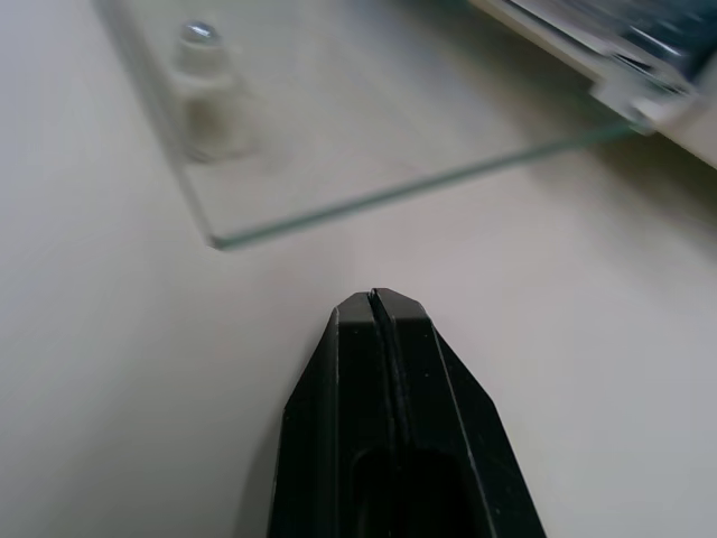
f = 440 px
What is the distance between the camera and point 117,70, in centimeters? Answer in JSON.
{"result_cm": 15.0}
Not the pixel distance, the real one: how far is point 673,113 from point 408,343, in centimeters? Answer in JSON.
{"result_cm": 12.2}
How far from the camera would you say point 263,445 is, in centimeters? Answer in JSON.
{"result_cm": 8.2}
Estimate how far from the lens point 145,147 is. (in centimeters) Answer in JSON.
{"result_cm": 12.8}
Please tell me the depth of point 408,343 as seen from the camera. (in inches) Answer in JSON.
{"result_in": 2.8}
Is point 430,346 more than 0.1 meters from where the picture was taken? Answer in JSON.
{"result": false}
